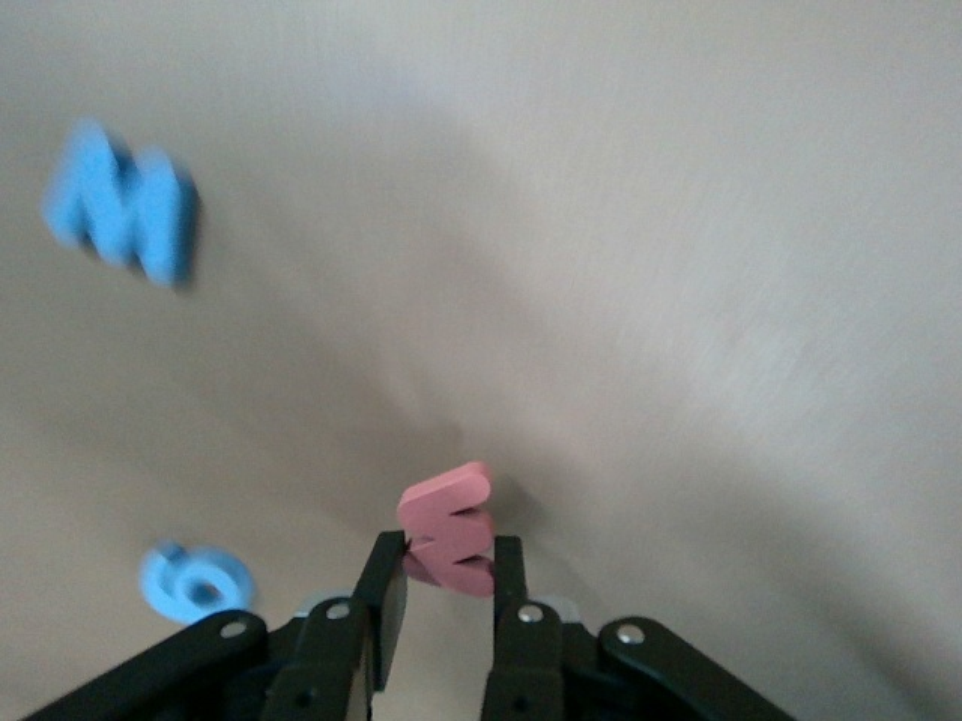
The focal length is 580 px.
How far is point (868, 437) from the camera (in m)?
0.17
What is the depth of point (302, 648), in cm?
10.3
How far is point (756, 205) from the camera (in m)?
0.16
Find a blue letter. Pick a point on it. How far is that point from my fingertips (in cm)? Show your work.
Where the fingertips would meet: at (449, 586), depth ≈ 16.4 cm
Blue letter: at (122, 203), depth ≈ 16.2 cm
Forward = object depth − fingertip depth = 16.2 − 16.4 = -0.2 cm
Right of the fingertips ≈ -9.1 cm
Down from the fingertips ≈ -10.8 cm
Straight-line distance = √(forward² + right² + down²) = √((-0.2)² + (-9.1)² + (-10.8)²) = 14.1 cm
